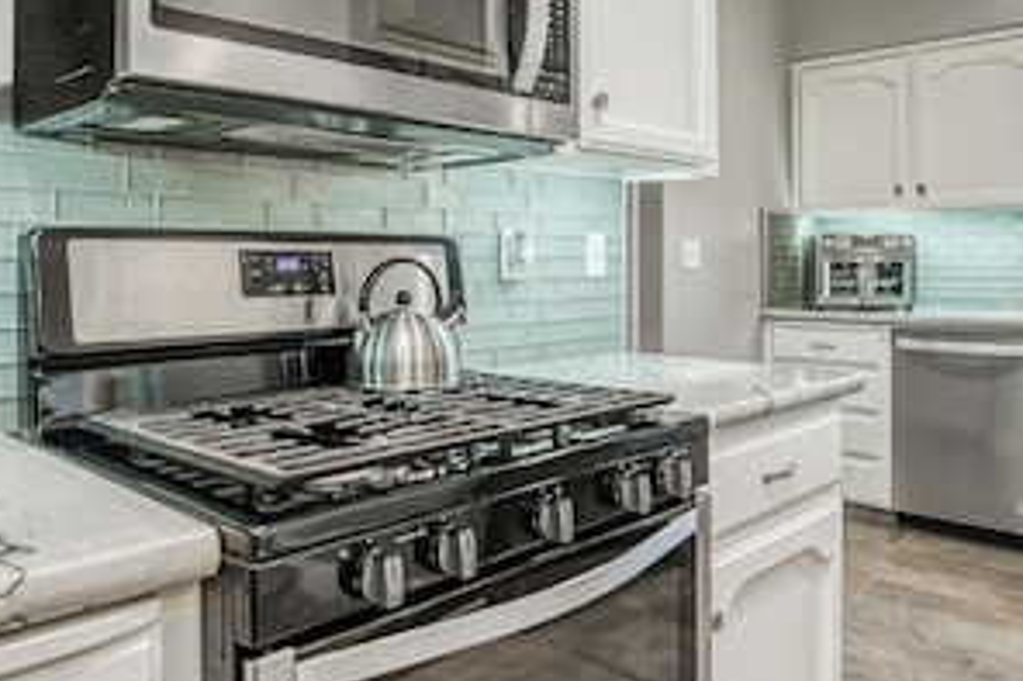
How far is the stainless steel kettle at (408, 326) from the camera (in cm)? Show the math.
Endpoints: (403, 254), (403, 393)
Real size: about 23.3 cm
Apparent size = 393 - 254 = 139 px
Focal length: about 920 px
Depth = focal length * real size / apparent size = 920 * 23.3 / 139 = 154.2 cm
